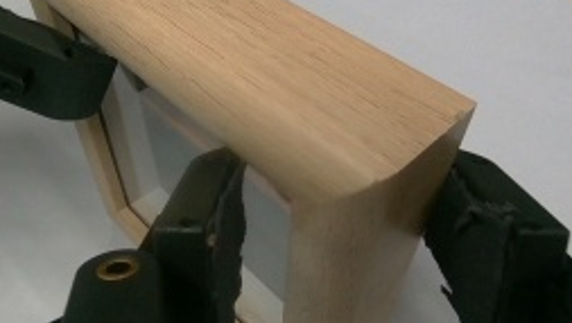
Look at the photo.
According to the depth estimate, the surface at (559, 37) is 0.28 metres from the camera.
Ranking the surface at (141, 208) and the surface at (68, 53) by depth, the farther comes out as the surface at (141, 208).
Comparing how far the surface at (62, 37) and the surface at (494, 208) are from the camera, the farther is the surface at (62, 37).
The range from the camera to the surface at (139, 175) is 0.17 metres.
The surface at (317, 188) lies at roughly 0.07 metres from the camera.
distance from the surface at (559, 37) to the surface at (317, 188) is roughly 0.27 metres
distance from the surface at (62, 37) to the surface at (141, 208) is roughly 0.08 metres
